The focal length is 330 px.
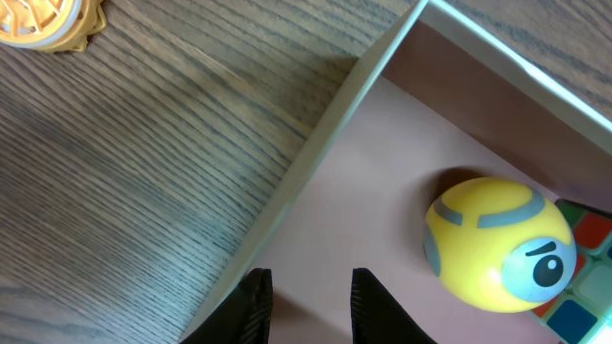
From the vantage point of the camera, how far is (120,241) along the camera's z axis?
0.582 ft

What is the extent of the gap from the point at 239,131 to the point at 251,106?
1.4 cm

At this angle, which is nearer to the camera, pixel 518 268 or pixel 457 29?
pixel 457 29

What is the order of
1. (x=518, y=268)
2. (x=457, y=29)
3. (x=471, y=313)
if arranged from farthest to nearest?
(x=471, y=313) → (x=518, y=268) → (x=457, y=29)

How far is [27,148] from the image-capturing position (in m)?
0.167

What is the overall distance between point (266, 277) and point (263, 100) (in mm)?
99

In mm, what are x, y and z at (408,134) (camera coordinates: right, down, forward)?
(53, -19, 168)

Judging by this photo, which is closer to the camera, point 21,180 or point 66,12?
point 66,12

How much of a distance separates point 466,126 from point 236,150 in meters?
0.114

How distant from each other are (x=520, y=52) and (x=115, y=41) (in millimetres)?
202

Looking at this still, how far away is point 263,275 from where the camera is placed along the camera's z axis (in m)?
0.090

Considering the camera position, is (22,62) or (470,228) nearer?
(470,228)

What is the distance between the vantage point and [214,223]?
0.577ft

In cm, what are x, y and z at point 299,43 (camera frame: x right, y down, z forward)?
(-0.3, -6.4, 16.0)

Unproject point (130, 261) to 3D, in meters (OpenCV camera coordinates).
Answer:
(-0.097, 0.050, 0.179)

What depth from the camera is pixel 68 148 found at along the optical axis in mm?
168

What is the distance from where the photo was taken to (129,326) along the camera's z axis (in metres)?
0.187

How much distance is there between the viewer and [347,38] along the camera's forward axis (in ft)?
0.523

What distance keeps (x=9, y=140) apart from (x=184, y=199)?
0.095 metres

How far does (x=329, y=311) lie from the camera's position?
0.185 m

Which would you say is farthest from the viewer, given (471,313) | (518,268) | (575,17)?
(471,313)

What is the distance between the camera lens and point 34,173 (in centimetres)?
17.0

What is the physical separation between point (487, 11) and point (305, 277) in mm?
166
